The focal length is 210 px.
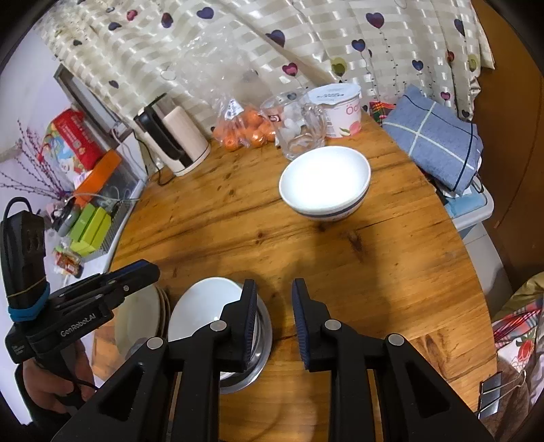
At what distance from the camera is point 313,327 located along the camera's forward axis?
0.259ft

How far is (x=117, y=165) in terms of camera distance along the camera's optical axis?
0.69 meters

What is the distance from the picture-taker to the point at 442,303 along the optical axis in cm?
15.0

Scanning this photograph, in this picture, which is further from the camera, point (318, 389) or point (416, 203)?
point (416, 203)

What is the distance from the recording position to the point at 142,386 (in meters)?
0.04

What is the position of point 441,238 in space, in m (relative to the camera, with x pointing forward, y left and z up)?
(0.185, -0.199, -0.009)

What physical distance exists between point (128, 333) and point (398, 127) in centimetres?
85.5

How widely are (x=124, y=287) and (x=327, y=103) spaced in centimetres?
37.0

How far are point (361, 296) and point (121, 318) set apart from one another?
0.41 meters

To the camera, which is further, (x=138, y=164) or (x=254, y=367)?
(x=138, y=164)

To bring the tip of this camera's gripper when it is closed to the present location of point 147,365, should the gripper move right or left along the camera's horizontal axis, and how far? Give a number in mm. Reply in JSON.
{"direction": "left", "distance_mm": 45}

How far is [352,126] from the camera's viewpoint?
1.099ft

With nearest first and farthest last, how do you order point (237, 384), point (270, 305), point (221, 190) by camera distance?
point (237, 384) < point (270, 305) < point (221, 190)

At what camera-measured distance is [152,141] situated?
0.48 meters

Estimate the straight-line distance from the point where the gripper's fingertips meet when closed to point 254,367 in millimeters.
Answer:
96

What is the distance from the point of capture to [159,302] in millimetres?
268

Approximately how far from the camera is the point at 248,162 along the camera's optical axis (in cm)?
44.5

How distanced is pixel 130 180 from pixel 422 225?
1.01 meters

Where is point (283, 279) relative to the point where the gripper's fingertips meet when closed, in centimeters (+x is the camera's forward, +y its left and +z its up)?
(12.1, -1.3, -2.3)

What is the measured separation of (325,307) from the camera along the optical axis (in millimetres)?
92

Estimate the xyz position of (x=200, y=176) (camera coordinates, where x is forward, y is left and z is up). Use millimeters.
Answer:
(510, 186, 141)

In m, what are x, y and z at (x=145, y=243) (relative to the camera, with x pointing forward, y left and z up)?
(0.451, 0.315, -0.033)

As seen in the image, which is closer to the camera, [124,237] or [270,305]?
[270,305]

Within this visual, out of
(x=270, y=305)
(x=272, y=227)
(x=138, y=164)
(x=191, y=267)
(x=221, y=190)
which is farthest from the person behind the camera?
(x=138, y=164)

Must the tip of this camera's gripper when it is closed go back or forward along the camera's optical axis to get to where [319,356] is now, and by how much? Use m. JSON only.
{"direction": "back", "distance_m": 0.063}

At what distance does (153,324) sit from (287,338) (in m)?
0.20

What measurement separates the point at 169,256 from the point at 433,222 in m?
0.44
